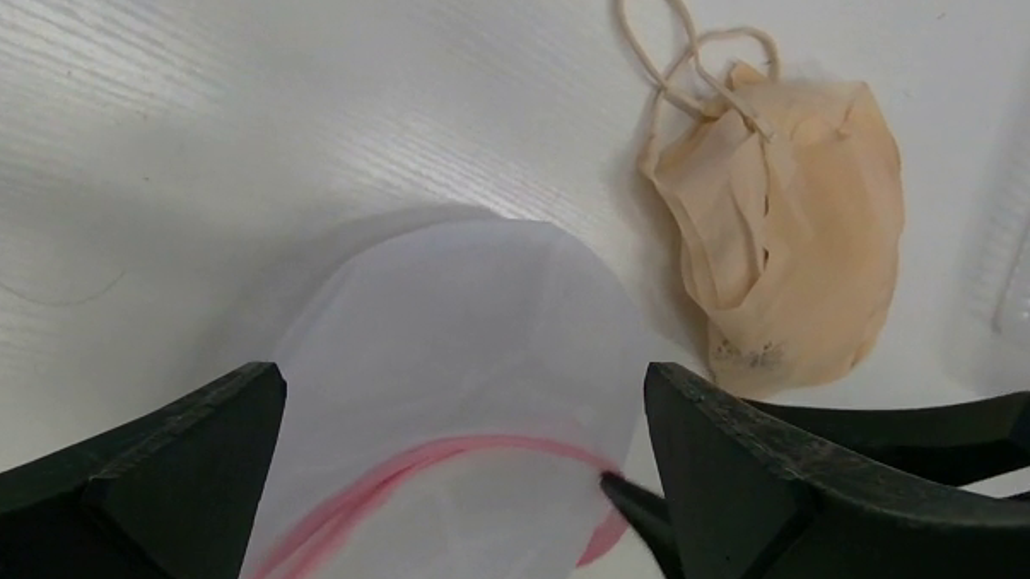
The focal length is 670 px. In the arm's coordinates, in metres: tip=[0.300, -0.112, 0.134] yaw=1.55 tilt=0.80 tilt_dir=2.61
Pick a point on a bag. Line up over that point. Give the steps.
Bag: pixel (462, 366)
Going straight down, the gripper lands at: (328, 287)
Offset right in the image ≈ 0.055 m
Offset up in the image ≈ -0.040 m
Image right, in the arm's axes = (cos(yaw), sin(yaw)) = (cos(1.55), sin(1.55)) = (0.021, 1.000)
Image up, in the arm's axes = (-sin(yaw), cos(yaw)) = (-1.000, 0.021)
Move = offset right × image right + offset up × image up = 0.055 × (0.021, 1.000) + (-0.040) × (-1.000, 0.021) = (0.041, 0.054) m
Target = tip + move = (0.300, -0.112) + (0.041, 0.054) = (0.341, -0.058) m
Distance to move = √(0.041² + 0.054²) = 0.068 m
Lined up to begin with (within 0.02 m)? 0.068 ≥ 0.02, so no
